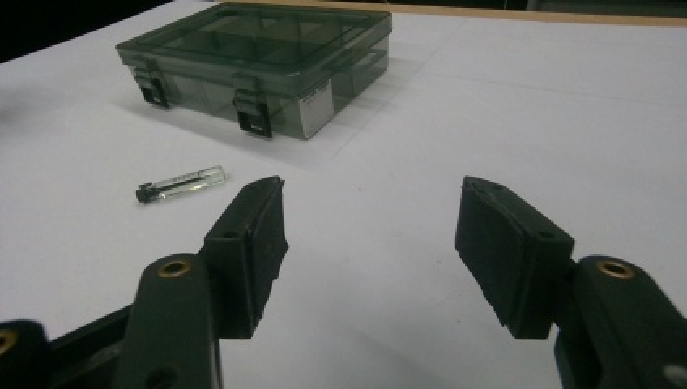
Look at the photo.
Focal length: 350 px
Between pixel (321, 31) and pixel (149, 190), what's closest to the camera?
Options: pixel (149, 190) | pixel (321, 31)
pixel (149, 190)
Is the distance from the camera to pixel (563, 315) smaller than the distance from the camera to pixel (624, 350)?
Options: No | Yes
No
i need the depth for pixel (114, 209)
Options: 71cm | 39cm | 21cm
21cm
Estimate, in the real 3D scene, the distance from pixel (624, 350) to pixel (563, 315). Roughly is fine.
2cm
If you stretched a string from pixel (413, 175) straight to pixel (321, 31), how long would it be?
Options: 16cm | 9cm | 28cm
16cm
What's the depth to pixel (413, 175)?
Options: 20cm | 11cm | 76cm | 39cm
20cm
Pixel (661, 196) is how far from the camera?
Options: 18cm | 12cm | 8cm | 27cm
18cm
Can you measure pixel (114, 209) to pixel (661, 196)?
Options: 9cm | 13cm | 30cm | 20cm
30cm
